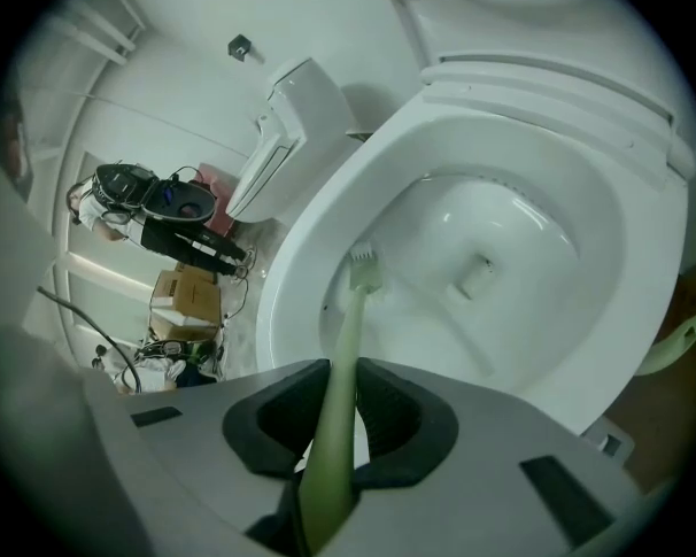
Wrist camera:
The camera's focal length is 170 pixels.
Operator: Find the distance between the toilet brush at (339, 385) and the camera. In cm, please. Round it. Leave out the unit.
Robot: 10
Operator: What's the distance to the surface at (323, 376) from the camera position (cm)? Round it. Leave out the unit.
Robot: 10
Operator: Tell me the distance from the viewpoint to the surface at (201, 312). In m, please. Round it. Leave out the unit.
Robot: 1.22
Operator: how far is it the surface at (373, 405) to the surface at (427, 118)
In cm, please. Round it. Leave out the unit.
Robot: 30
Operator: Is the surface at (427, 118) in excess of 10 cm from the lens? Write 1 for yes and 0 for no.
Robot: 1
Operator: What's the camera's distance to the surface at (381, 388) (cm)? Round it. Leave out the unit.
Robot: 8
